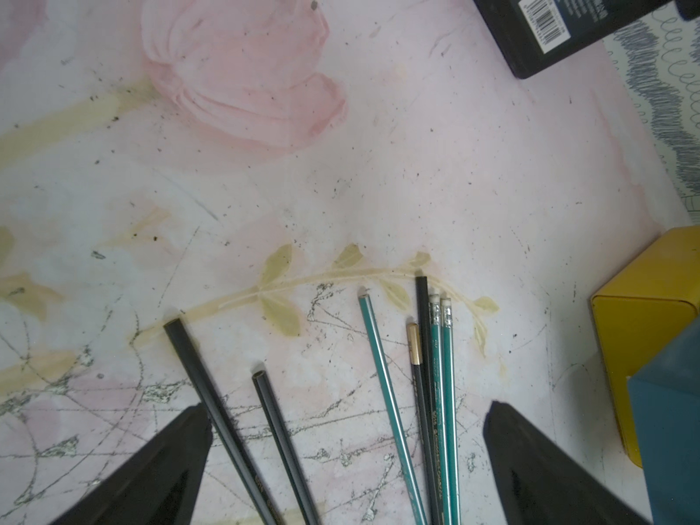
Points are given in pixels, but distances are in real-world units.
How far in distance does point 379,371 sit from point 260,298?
3.47 inches

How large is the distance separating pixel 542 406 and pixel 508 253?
0.135m

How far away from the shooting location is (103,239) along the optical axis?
5.21 inches

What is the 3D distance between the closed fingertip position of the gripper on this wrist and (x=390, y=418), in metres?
0.114

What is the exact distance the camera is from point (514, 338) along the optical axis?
25.5 centimetres

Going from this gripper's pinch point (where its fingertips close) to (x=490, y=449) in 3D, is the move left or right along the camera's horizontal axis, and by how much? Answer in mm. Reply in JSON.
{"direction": "right", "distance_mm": 47}

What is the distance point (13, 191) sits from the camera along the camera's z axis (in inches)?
4.71

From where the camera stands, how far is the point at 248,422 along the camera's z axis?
0.519ft

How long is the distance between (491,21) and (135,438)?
1.167 feet

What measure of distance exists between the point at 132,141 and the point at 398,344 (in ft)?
0.605

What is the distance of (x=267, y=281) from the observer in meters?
0.164

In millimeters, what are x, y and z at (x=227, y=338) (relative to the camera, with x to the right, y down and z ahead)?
(-64, 37, 155)

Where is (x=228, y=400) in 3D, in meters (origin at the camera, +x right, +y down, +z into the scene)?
(-0.063, 0.067, 0.154)

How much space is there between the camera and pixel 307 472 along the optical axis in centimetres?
17.2

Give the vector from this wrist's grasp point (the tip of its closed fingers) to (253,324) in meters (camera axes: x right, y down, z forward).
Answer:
(-0.052, -0.017, 0.064)

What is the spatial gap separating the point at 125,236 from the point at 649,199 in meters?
0.546

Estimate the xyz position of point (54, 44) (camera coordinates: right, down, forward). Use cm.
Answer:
(-13.0, -8.9, 12.6)

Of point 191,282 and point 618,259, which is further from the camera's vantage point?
point 618,259

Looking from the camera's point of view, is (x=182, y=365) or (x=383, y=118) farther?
(x=383, y=118)

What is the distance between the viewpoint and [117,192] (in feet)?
0.443

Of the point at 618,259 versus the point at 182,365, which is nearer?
the point at 182,365

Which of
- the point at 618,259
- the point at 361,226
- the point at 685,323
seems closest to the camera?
the point at 361,226

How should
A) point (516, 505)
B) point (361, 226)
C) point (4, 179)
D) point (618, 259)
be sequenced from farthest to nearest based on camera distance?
point (618, 259) → point (361, 226) → point (4, 179) → point (516, 505)

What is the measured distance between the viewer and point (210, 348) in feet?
0.495

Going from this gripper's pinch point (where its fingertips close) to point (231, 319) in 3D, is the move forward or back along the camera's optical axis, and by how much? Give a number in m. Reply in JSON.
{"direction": "forward", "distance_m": 0.059}

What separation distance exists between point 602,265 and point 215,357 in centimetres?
38.5

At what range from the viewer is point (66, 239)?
0.415 ft
